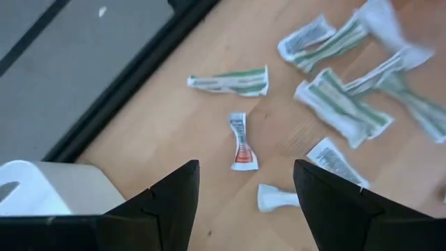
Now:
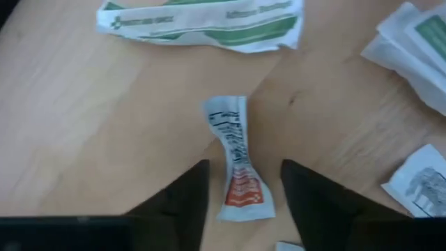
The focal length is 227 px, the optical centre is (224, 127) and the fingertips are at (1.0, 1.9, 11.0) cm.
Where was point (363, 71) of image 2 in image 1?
[295, 105]
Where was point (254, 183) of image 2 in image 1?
[249, 152]
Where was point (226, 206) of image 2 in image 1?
[235, 162]
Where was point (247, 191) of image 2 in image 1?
[245, 156]
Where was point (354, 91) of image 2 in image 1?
[292, 113]
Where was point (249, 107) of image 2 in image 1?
[247, 119]
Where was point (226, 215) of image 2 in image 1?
[235, 167]
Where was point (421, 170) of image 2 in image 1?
[323, 149]
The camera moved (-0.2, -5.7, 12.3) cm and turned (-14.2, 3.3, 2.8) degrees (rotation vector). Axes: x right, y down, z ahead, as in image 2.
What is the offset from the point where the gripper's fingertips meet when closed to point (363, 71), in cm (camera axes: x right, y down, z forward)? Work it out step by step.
Same point in image 1: (295, 105)
Lens distortion: small
Corrected for the turn = (295, 105) rotated by (14.2, -3.3, -2.8) degrees = (282, 43)
Parallax in x = 282 − 363 = -81 px
Pixels from centre = 282 − 224 = 58 px
Depth = (focal length × move right − pixels from centre × move ahead) / parallax = (227 × (-0.2) − 58 × 12.3) / (-81) = (-45.4 − 713.4) / (-81) = -758.8 / (-81) = 9.4 cm
Right of the camera = (x − centre x) × depth / focal length = (363 − 224) × 9.4 / 227 = 5.8 cm
Down from the camera = (y − centre y) × depth / focal length = (71 − 127) × 9.4 / 227 = -2.3 cm
From the fingertips = (right, down, depth) − fingertips = (5.8, -2.3, 9.4) − (1.0, 1.9, 11.0) = (4.8, -4.2, -1.6) cm
Would the fingertips close on that exact spot? no
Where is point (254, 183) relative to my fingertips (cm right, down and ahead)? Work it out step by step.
Same point in image 1: (249, 152)
Lens distortion: small
Corrected for the turn = (249, 152) rotated by (14.2, -3.3, -2.8) degrees = (236, 95)
Parallax in y = 95 − 183 = -88 px
Pixels from centre = 95 − 127 = -32 px
Depth = (focal length × move down − pixels from centre × move ahead) / parallax = (227 × (-5.7) − (-32) × 12.3) / (-88) = (-1293.9 − (-393.6)) / (-88) = -900.3 / (-88) = 10.2 cm
Right of the camera = (x − centre x) × depth / focal length = (254 − 224) × 10.2 / 227 = 1.3 cm
Down from the camera = (y − centre y) × depth / focal length = (183 − 127) × 10.2 / 227 = 2.5 cm
From the fingertips = (right, down, depth) − fingertips = (1.3, 2.5, 10.2) − (1.0, 1.9, 11.0) = (0.3, 0.6, -0.8) cm
Would the fingertips close on that exact spot? yes
